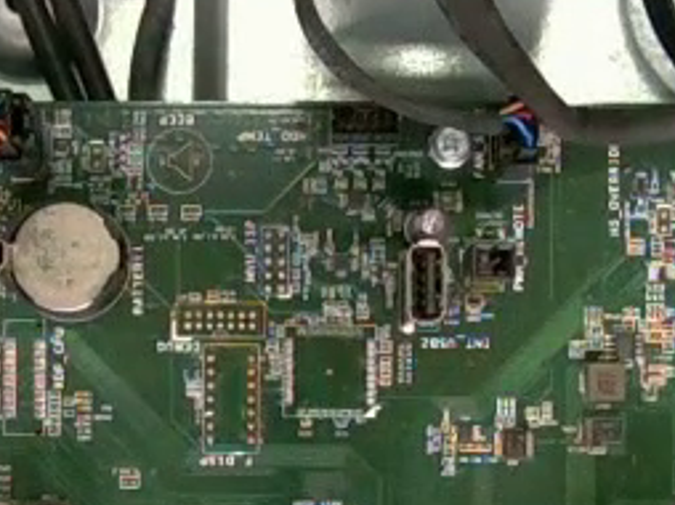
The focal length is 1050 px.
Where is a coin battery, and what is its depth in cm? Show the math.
Location: (67, 251)
Endpoints: (9, 261), (126, 261)
Size in the image = 126 - 9 = 117 px
Physical size ≈ 2.1 cm
Depth = focal length * physical size / size in the image = 1050 * 2.1 / 117 = 18.8 cm
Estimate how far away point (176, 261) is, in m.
0.20
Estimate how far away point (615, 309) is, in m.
0.20
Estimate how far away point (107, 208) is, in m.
0.20
